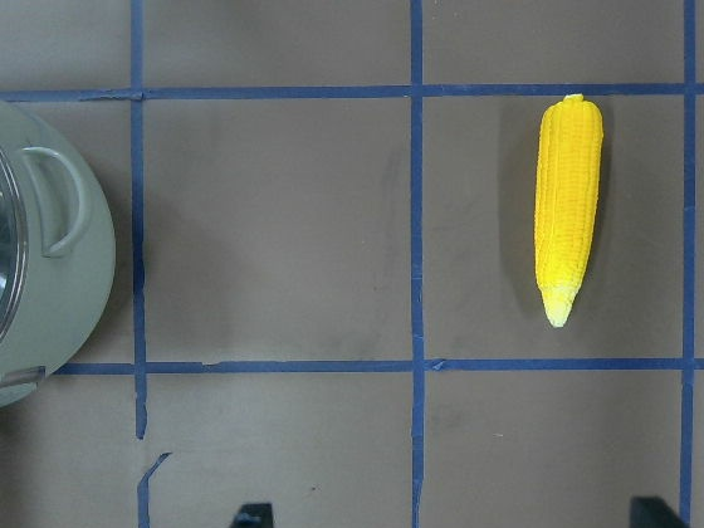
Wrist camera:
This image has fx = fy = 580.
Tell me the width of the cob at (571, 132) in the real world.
about 4.6 centimeters
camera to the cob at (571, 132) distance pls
about 45.9 centimeters
